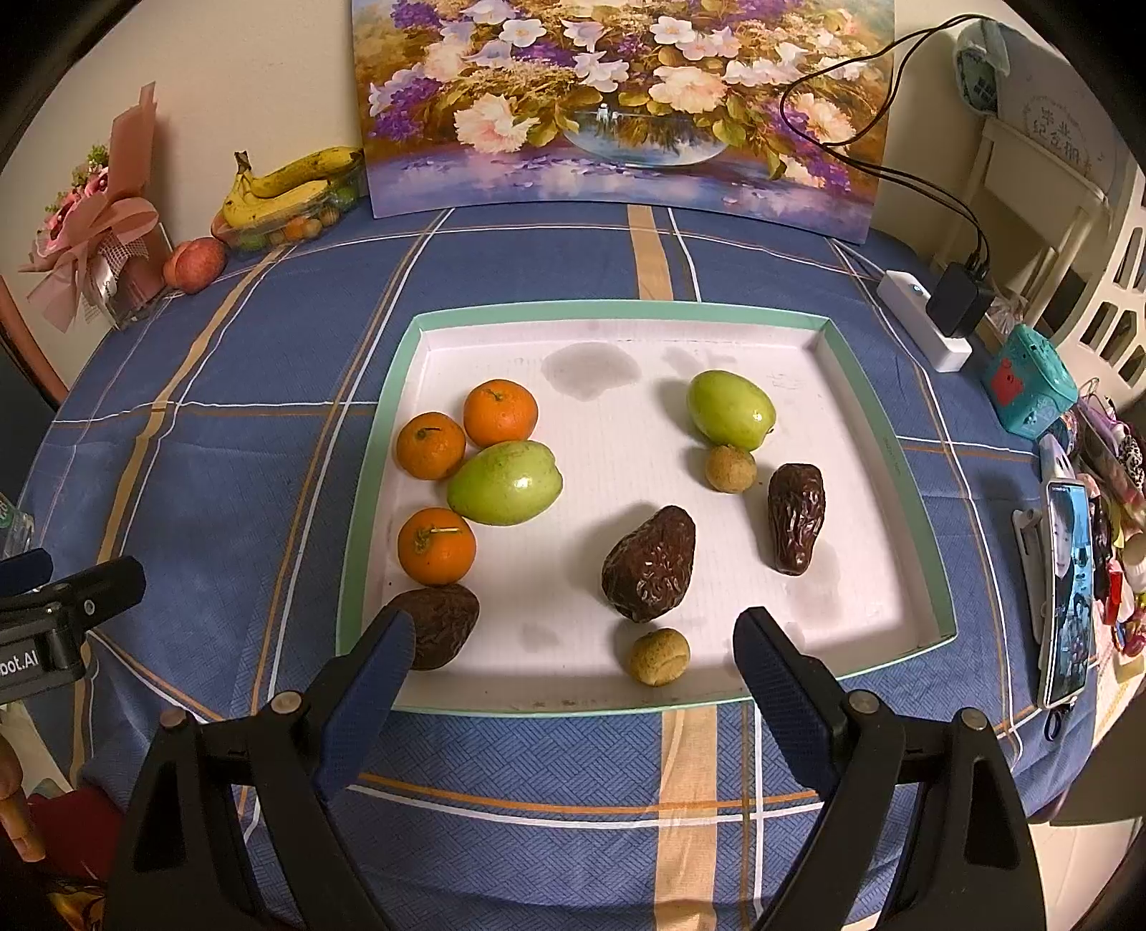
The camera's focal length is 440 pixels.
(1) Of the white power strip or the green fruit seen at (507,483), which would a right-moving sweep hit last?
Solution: the white power strip
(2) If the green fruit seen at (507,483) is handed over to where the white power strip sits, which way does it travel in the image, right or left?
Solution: right
